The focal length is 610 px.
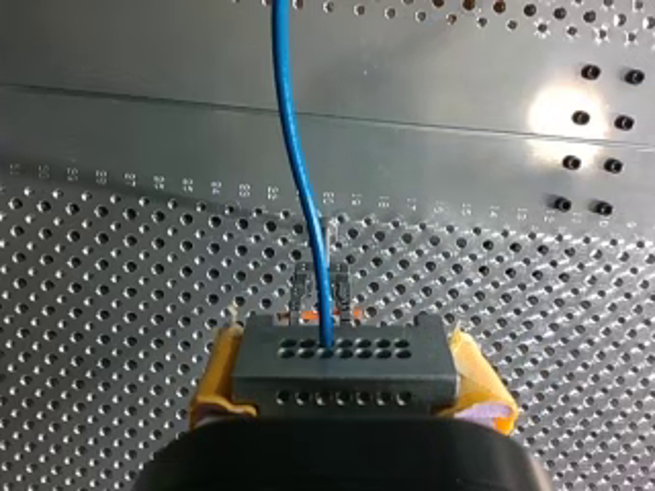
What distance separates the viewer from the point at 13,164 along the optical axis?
0.43 metres

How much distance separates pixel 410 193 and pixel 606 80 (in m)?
0.15

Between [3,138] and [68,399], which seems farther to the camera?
[68,399]

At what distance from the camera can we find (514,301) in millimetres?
462

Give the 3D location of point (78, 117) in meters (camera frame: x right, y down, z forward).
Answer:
(-0.169, -0.087, 0.425)

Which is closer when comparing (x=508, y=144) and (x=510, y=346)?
(x=508, y=144)

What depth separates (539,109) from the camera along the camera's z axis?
42.3 centimetres

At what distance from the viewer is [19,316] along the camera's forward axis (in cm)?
46.5

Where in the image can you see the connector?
(344,367)

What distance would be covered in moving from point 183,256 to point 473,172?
0.22 meters

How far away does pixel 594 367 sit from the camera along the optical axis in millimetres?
477

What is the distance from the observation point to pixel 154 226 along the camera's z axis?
17.55 inches

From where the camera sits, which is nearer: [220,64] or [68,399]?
[220,64]

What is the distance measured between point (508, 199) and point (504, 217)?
14 mm

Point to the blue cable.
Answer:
[297, 172]

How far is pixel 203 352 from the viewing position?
47.4 cm

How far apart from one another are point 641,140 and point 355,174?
0.20 metres

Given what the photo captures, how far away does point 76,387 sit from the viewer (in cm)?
48.3

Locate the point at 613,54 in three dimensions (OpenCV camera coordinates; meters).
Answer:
(0.190, -0.127, 0.413)
